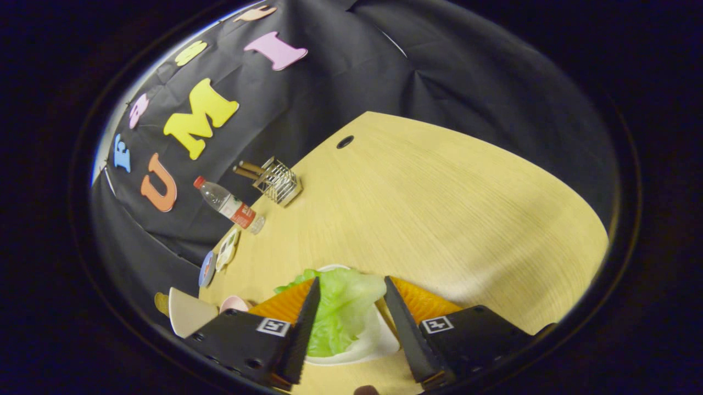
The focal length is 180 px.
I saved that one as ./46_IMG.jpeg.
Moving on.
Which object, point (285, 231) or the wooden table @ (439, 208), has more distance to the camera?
Of point (285, 231) and the wooden table @ (439, 208), the camera is farther from point (285, 231).

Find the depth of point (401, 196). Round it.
From the viewpoint of this photo, point (401, 196) is 9 in away.

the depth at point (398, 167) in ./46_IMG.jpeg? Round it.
Point (398, 167) in ./46_IMG.jpeg appears at a camera distance of 11 in.

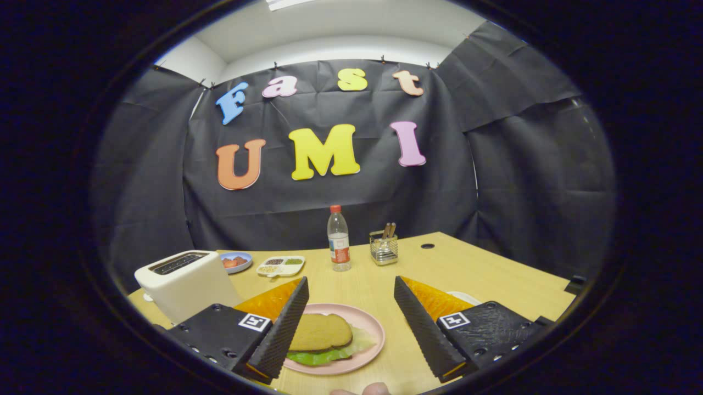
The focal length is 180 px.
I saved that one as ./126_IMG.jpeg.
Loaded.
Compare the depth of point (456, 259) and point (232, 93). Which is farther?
Measured from the camera, the farther of point (456, 259) and point (232, 93) is point (232, 93).

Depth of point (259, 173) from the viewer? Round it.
In this image, the depth of point (259, 173) is roughly 33 in.

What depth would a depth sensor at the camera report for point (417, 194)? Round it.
Measured from the camera, point (417, 194) is 37 in away.

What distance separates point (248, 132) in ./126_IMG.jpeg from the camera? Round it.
Relative to the camera, point (248, 132) in ./126_IMG.jpeg sits at a depth of 32 in.

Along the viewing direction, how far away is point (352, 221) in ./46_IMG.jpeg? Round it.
Point (352, 221) in ./46_IMG.jpeg lies at roughly 10 in from the camera.

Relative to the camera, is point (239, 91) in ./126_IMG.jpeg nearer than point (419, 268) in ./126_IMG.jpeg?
no

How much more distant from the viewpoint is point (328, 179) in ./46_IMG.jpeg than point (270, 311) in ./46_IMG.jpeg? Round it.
Taking point (270, 311) in ./46_IMG.jpeg as the reference, point (328, 179) in ./46_IMG.jpeg is farther away by 13 in.

